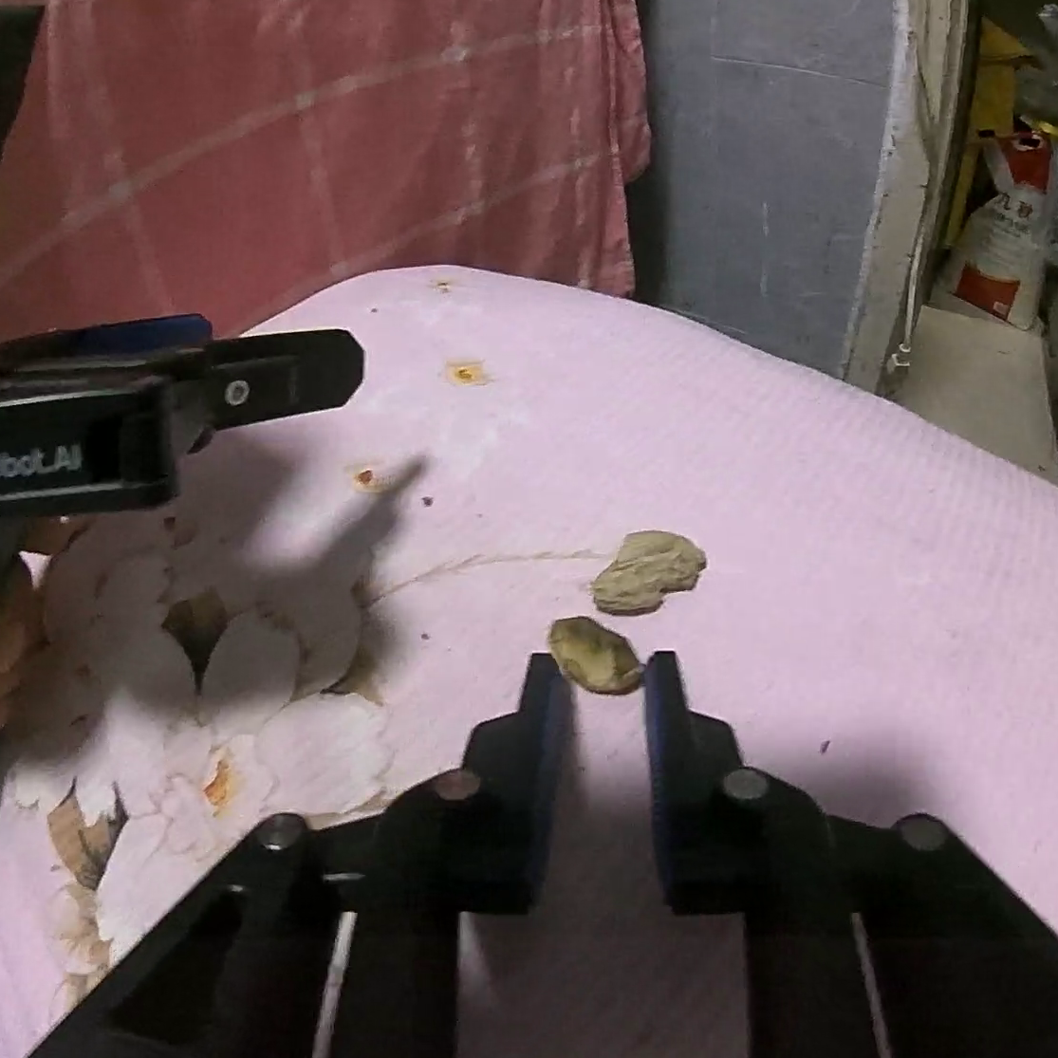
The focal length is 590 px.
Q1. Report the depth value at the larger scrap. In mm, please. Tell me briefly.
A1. Around 138 millimetres.

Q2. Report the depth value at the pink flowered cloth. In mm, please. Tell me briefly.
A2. Around 131 millimetres.

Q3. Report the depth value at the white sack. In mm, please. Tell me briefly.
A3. Around 963 millimetres.

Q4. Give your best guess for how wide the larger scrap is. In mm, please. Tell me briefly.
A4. Just about 16 millimetres.

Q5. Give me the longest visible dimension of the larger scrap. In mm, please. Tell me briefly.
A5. Around 24 millimetres, longest side.

